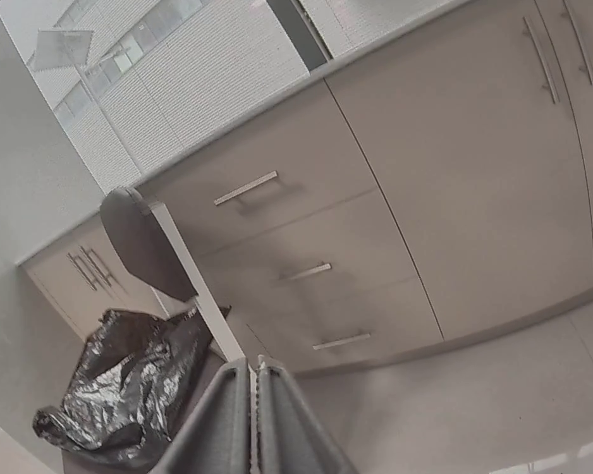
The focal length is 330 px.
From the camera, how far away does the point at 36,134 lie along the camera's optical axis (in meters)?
1.135

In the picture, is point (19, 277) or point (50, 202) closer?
point (19, 277)

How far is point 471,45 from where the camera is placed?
43.6 centimetres

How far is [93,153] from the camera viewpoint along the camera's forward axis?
52.21 inches

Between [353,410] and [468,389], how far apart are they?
0.996 ft

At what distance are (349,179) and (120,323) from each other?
61.3 centimetres

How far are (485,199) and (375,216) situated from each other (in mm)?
206

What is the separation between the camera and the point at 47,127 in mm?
1193

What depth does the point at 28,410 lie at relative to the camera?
0.851 meters

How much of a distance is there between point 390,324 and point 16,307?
4.018 feet

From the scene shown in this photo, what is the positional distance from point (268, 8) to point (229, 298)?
885 millimetres

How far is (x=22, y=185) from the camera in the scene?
3.417ft

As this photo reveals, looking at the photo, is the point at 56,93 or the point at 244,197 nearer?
the point at 244,197

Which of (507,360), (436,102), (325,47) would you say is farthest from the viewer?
(325,47)

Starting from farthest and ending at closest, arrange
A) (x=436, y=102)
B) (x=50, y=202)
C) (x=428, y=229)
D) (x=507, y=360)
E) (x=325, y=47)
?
1. (x=50, y=202)
2. (x=325, y=47)
3. (x=507, y=360)
4. (x=428, y=229)
5. (x=436, y=102)

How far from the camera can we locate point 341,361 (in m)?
0.870

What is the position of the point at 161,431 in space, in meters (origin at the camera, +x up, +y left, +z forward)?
(-0.313, 0.199, 0.454)

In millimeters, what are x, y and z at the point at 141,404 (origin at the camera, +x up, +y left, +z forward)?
(-310, 265, 520)

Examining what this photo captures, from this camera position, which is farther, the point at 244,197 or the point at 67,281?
the point at 67,281

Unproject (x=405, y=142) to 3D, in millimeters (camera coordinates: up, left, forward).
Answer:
(156, -189, 538)

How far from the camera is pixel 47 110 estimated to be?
1.205 metres

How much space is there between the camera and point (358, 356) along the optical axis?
0.847 meters

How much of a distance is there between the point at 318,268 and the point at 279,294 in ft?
0.449
